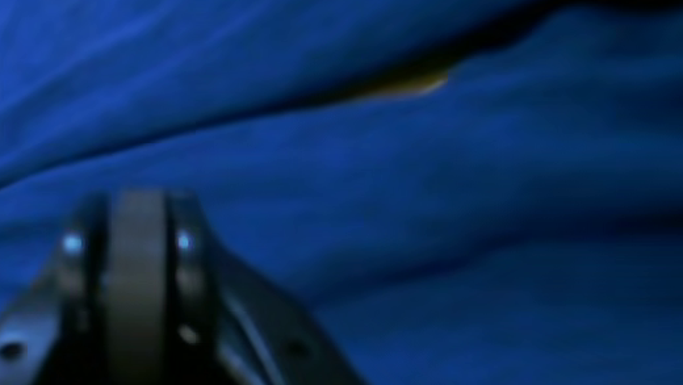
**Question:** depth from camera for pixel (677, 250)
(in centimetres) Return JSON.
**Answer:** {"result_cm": 18.1}

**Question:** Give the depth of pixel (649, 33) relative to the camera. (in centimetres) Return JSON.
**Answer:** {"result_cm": 19.9}

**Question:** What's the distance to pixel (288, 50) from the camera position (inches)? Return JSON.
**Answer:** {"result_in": 9.5}

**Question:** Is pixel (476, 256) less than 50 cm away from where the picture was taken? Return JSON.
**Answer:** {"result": true}

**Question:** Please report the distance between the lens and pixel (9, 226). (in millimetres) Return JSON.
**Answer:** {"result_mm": 271}

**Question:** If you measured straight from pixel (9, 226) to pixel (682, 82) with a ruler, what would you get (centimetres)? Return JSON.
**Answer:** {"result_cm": 22.8}

